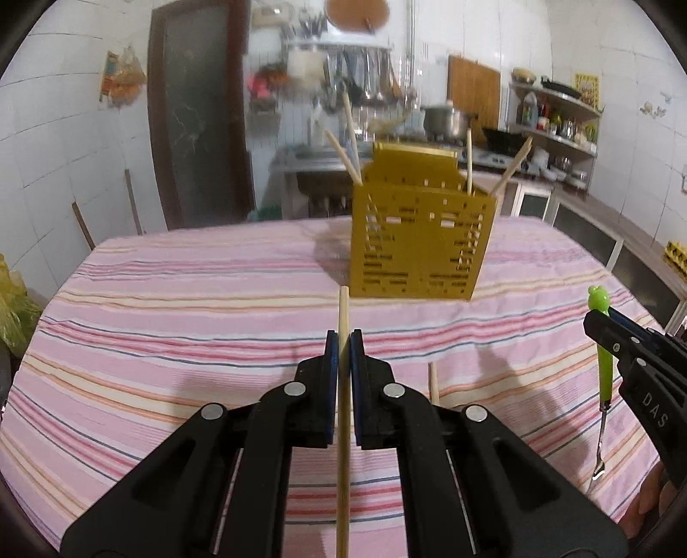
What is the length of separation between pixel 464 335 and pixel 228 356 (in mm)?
234

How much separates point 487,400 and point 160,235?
1.842ft

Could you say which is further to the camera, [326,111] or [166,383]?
[326,111]

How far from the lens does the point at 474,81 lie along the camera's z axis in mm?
1237

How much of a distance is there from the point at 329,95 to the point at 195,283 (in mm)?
1299

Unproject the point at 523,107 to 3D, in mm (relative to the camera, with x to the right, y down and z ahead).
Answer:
(1273, -1179, 1269)

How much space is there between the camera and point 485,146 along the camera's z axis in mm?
1235

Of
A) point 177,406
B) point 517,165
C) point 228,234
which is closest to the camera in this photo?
point 177,406

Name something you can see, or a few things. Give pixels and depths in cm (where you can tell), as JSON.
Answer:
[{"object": "pink striped tablecloth", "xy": [172, 309], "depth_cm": 26.7}, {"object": "fork", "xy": [606, 369]}, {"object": "wooden chopstick", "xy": [344, 412], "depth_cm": 10.2}, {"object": "yellow perforated utensil holder", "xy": [419, 241], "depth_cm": 26.5}]

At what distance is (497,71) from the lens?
1.192 metres

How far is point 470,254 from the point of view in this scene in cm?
27.2

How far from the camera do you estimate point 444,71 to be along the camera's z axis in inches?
47.69

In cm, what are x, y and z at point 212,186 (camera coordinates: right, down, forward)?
(-81.9, -54.6, 145.3)

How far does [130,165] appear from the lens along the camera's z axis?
1.207m

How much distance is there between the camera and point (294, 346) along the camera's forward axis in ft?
0.788

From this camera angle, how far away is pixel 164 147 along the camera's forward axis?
123.4 cm

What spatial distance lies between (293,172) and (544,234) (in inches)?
34.21

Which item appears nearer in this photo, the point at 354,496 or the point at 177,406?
the point at 354,496
